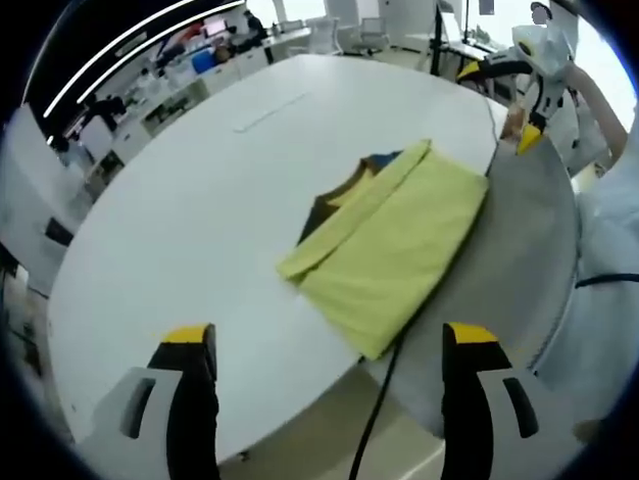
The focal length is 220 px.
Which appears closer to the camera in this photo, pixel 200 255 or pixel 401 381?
pixel 401 381

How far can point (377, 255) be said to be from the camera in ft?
0.919

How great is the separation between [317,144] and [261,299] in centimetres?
32.9

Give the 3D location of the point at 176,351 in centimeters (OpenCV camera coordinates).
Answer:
(-6.1, 4.7, 6.7)

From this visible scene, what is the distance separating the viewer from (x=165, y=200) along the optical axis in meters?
0.447

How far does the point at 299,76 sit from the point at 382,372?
39.23 inches

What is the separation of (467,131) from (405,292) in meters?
0.448

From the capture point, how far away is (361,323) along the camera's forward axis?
0.239 metres

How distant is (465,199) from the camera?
11.64 inches

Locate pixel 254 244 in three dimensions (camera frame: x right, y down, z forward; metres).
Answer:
(-0.102, 0.007, 0.331)

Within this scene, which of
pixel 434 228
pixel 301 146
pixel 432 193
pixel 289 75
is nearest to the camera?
pixel 434 228

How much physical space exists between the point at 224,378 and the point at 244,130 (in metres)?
0.585

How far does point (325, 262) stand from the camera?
0.290m

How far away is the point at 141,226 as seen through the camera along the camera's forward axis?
1.394ft

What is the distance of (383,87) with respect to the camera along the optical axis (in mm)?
552

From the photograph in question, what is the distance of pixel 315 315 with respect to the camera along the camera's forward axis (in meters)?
0.262

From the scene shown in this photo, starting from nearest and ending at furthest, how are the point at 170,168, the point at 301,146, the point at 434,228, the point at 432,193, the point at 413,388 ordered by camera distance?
the point at 413,388
the point at 434,228
the point at 432,193
the point at 301,146
the point at 170,168

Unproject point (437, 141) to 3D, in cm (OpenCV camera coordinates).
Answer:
(25.5, -21.4, 38.5)

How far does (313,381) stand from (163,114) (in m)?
4.650

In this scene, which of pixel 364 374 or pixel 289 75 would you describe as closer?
pixel 364 374

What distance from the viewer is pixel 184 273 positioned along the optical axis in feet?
1.077

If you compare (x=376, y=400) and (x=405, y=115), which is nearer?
(x=376, y=400)

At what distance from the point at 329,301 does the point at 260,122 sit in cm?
52.7
